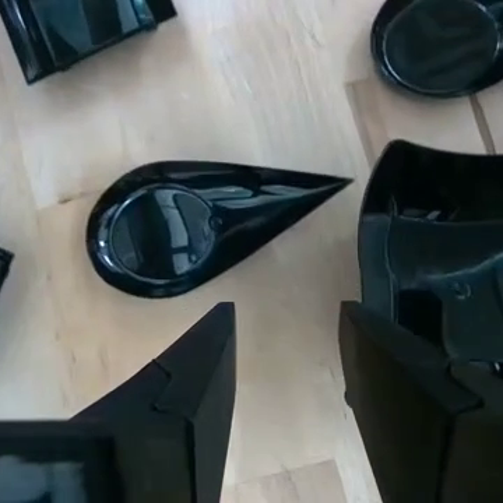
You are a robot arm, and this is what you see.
Gripper needs to go left or right to reach the teardrop plate at (x=203, y=225)?
Answer: left
how far do I still have to push forward to be even with the teardrop plate at (x=203, y=225)
Report lengths in centimetres. Digits only.
Answer: 6.2
How far does the hand have to reach forward to get level with the deep square plate at (x=492, y=301)? Report lengths in centimetres. Digits only.
Answer: 5.0
Does the direction the gripper faces take it within 3.5 cm of the deep square plate at (x=492, y=301)?
Answer: No.
